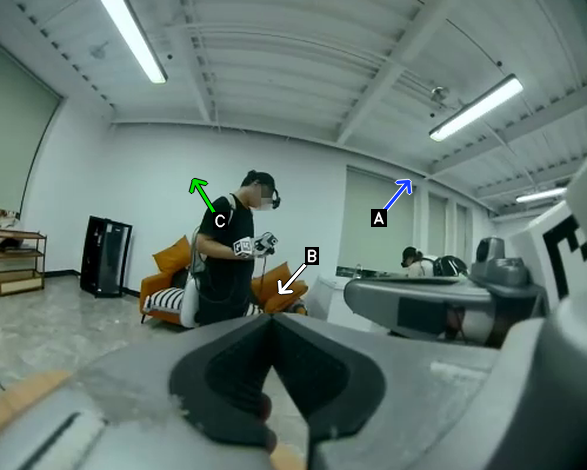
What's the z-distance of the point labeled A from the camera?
The camera is 2.83 metres from the point labeled A.
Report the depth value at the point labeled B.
Somewhere near 1.89 metres.
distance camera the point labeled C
That's 2.11 metres.
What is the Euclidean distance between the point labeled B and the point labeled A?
About 2.82 metres apart.
